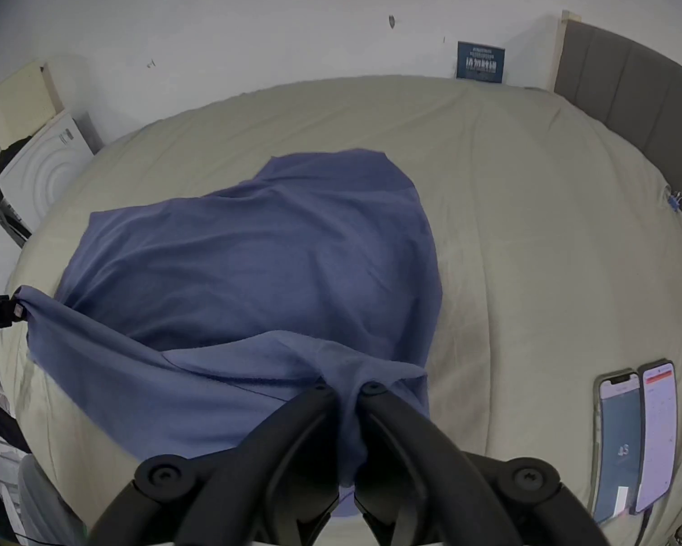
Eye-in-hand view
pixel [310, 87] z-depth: 590 millimetres.
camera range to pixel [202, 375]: 181 millimetres.
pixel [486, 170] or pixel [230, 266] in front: Pixel [230, 266].
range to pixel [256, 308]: 207 millimetres.
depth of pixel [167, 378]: 178 millimetres.
